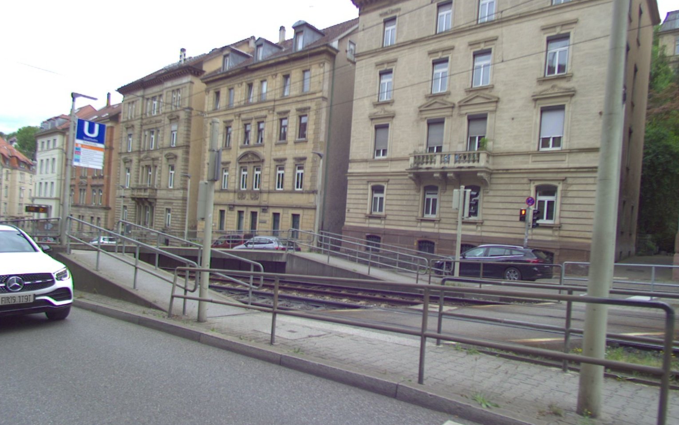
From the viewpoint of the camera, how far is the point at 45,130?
71.4 m

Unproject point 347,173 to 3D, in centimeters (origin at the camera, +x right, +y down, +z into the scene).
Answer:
(52, -246, 2898)

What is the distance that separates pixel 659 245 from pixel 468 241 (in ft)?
57.1

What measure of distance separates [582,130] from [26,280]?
21.5 metres

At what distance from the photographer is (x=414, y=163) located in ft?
82.4

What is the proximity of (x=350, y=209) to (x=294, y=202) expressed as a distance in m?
5.15

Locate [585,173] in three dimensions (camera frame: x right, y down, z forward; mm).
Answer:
(10996, -1685, 20323)

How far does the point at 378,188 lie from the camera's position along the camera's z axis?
27434 millimetres

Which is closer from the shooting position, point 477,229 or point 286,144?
point 477,229

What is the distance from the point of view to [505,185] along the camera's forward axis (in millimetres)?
22547

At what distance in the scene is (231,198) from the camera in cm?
3654

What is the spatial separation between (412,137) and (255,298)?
17007 mm

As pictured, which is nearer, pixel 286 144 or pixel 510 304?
pixel 510 304

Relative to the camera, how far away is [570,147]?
20832 mm

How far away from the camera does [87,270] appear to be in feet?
31.0

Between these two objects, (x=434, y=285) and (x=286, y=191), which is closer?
(x=434, y=285)

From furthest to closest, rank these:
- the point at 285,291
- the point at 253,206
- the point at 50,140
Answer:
the point at 50,140 > the point at 253,206 > the point at 285,291

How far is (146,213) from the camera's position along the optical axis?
1844 inches

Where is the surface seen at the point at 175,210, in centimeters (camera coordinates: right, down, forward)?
(-1589, -19, 4222)

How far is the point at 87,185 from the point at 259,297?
178 feet

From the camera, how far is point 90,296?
887 cm

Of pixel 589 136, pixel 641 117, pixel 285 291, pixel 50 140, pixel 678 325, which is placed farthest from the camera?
pixel 50 140

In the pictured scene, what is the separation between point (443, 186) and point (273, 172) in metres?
14.1
